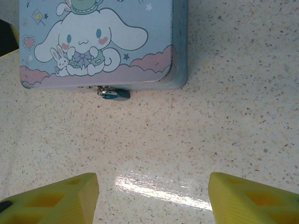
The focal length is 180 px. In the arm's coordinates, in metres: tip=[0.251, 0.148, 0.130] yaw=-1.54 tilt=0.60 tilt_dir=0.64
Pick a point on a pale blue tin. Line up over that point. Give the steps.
Pale blue tin: pixel (100, 43)
Where the gripper would land: (192, 146)
Gap right in the image: about -0.064 m
Gap up in the image: about 0.099 m
Image right, in the arm's axes = (cos(yaw), sin(yaw)) = (cos(-1.54), sin(-1.54)) = (0.031, -1.000)
Image up, in the arm's axes = (-sin(yaw), cos(yaw)) = (1.000, 0.031)
Move = gap right * image right + gap up * image up = -0.064 * (0.031, -1.000) + 0.099 * (1.000, 0.031) = (0.097, 0.067) m
Target = tip + move = (0.251, 0.148) + (0.097, 0.067) = (0.348, 0.215) m
Distance to move = sqrt(0.097^2 + 0.067^2) = 0.118 m
Lined up before moving (within 0.02 m)? 0.118 >= 0.02, so no
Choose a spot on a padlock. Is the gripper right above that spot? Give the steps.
Padlock: pixel (113, 94)
Where the gripper would land: (192, 146)
Gap right in the image: about -0.080 m
Gap up in the image: about 0.059 m
Image right, in the arm's axes = (cos(yaw), sin(yaw)) = (cos(-1.54), sin(-1.54)) = (0.031, -1.000)
Image up, in the arm's axes = (-sin(yaw), cos(yaw)) = (1.000, 0.031)
Move = gap right * image right + gap up * image up = -0.080 * (0.031, -1.000) + 0.059 * (1.000, 0.031) = (0.057, 0.082) m
Target = tip + move = (0.251, 0.148) + (0.057, 0.082) = (0.308, 0.230) m
Distance to move = sqrt(0.057^2 + 0.082^2) = 0.100 m
Lined up (within 0.02 m)? 0.100 >= 0.02, so no
